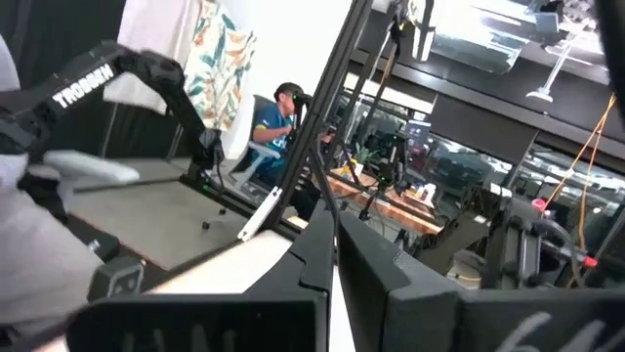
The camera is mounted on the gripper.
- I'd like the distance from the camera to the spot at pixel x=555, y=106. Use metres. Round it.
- Approx. 3.5 m.
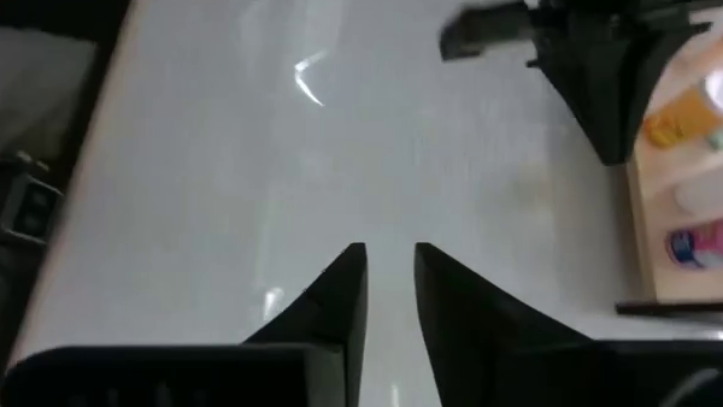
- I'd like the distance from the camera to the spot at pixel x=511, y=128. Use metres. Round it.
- Approx. 0.4 m.
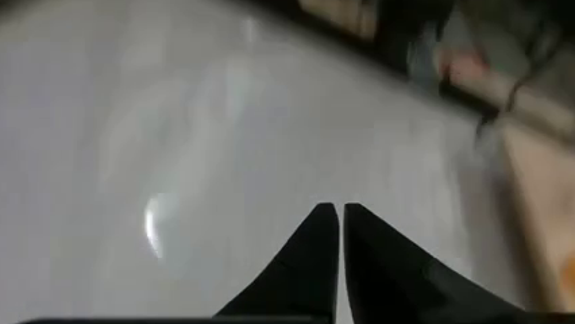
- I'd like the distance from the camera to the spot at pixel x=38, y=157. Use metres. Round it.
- Approx. 0.3 m.
